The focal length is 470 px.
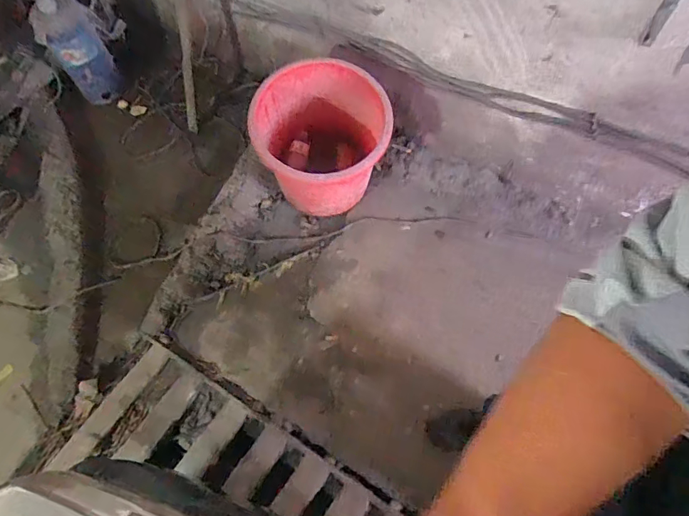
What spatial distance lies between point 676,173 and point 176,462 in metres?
1.44

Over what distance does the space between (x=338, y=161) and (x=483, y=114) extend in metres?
0.47

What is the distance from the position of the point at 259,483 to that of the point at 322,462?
16.5cm

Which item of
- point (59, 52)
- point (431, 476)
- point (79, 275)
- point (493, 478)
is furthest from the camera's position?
point (59, 52)

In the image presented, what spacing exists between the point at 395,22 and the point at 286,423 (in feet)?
3.64

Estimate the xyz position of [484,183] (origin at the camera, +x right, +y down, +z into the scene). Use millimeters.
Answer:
(440, -233, 1476)

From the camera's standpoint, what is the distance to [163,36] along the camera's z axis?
199.3 centimetres

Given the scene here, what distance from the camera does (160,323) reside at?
1342 millimetres

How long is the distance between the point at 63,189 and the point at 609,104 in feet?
5.34

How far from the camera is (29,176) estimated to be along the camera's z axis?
158.6cm

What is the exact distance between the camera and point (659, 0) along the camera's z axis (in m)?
0.89

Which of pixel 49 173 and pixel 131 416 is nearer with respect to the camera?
pixel 131 416

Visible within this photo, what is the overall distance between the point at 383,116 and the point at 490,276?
0.57 meters

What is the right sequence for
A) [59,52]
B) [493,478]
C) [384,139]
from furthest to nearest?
[59,52] > [384,139] > [493,478]

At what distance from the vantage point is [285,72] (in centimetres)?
127.9

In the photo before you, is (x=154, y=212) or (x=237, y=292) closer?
(x=237, y=292)

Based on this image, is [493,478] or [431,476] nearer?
[493,478]

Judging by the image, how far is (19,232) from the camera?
1530 millimetres

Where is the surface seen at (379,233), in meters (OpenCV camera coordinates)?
(0.110, -0.076, 1.482)

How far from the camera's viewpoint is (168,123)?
1.80 meters

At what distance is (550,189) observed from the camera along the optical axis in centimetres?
143.7

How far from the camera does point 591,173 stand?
129.6cm

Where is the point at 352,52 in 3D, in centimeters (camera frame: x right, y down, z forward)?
(2.3, -60.0, 137.4)
